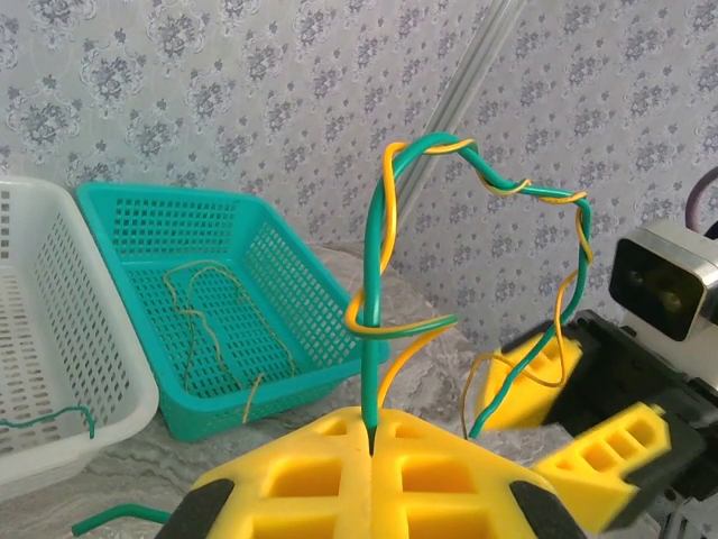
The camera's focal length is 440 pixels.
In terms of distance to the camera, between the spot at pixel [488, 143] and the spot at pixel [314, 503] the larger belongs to the spot at pixel [488, 143].
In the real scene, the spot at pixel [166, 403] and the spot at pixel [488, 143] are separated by 72 cm, point to point.
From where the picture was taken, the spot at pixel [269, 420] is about 49 cm away.
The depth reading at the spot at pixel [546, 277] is 80 cm.
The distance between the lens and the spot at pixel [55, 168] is 51 cm.
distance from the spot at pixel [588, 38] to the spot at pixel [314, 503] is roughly 87 cm
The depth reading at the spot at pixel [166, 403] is 39 cm.
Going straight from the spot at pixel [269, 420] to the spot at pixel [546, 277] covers 55 cm.
